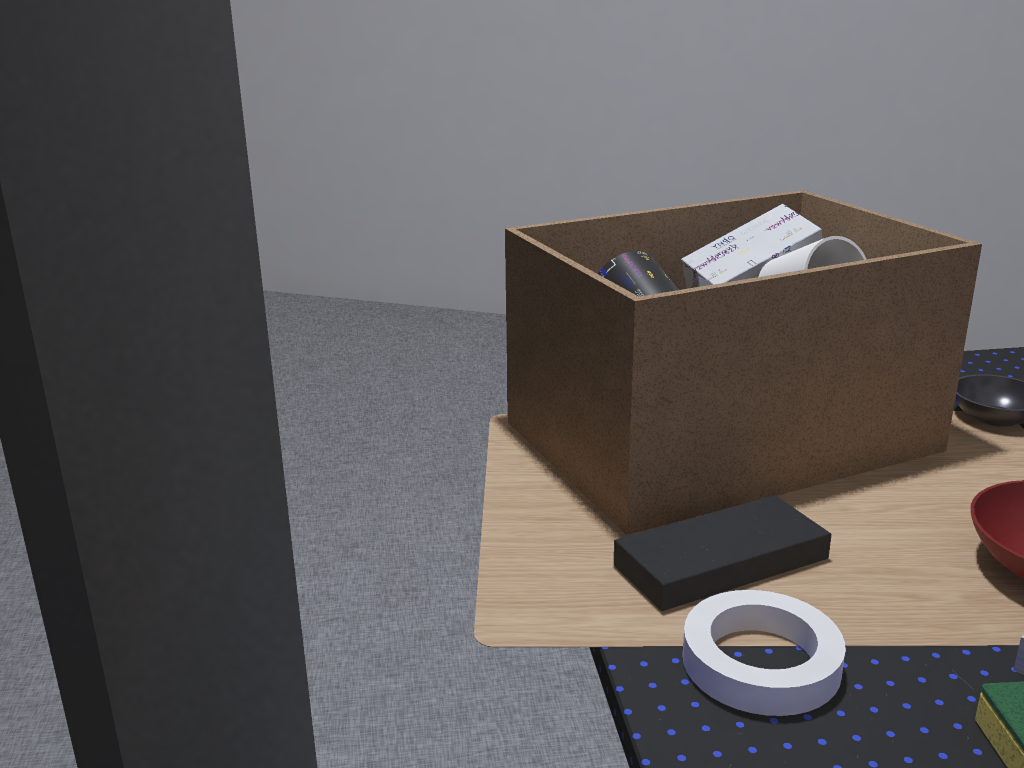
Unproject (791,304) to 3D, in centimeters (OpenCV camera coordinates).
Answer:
(24.5, -7.0, 89.8)

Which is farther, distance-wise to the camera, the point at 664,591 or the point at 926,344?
the point at 926,344

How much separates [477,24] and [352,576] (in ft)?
7.340

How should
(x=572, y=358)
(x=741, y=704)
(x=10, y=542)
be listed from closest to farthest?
(x=741, y=704)
(x=572, y=358)
(x=10, y=542)

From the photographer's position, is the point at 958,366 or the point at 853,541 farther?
the point at 958,366

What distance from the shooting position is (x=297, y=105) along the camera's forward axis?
4132mm

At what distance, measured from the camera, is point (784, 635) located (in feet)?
2.547

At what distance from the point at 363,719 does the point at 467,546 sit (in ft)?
2.128

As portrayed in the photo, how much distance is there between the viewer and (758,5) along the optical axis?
11.314 feet

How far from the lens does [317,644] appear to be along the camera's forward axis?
2.221 meters

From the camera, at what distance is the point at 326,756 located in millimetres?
1913

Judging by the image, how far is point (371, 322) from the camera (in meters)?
4.121

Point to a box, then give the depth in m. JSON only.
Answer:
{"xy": [720, 551], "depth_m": 0.840}

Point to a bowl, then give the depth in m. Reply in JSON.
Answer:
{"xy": [992, 396], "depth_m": 1.153}

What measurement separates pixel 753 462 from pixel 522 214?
10.329 feet

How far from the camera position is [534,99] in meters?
3.814

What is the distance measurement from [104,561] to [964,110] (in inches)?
137.73

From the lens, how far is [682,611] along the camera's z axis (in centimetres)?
80.9

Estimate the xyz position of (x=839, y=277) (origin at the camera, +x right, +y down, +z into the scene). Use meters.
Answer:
(0.291, -0.095, 0.910)
